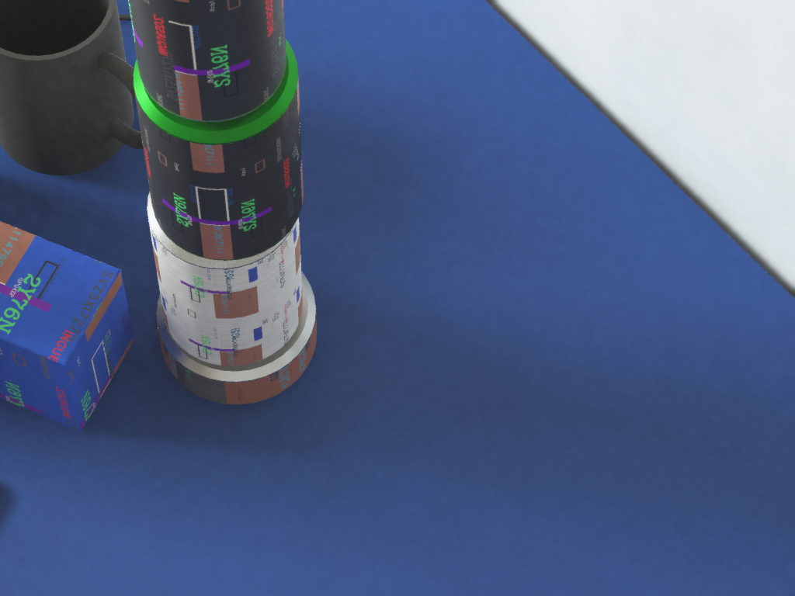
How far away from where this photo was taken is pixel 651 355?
48.64 inches

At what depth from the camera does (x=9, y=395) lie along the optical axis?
1.208 meters

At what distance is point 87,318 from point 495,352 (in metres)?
0.227

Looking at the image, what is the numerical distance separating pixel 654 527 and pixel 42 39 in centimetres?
44.7

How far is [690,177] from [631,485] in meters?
0.196

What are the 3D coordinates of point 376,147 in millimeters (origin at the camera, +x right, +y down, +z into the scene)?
(-12, -86, 1300)

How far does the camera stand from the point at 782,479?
1200 millimetres

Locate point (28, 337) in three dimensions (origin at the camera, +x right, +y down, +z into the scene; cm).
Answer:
(-18.7, 2.0, 114.8)

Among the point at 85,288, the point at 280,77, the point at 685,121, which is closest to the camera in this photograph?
the point at 280,77

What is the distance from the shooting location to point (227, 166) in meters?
1.017

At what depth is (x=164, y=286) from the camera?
1.144m

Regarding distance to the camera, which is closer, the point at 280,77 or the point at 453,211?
the point at 280,77

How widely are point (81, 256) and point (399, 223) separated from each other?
19.5cm

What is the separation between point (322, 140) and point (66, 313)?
0.217 m

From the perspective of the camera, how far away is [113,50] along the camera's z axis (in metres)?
1.226

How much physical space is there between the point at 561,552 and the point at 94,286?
27.8 cm

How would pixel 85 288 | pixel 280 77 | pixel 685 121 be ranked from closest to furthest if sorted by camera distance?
pixel 280 77 < pixel 85 288 < pixel 685 121

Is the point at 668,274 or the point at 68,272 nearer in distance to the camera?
the point at 68,272

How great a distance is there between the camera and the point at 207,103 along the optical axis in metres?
0.983

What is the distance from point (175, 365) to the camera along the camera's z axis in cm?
120.4

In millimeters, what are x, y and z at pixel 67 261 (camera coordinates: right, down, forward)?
(-170, -19, 1170)

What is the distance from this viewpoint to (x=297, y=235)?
1.129 m

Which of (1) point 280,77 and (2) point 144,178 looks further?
(2) point 144,178
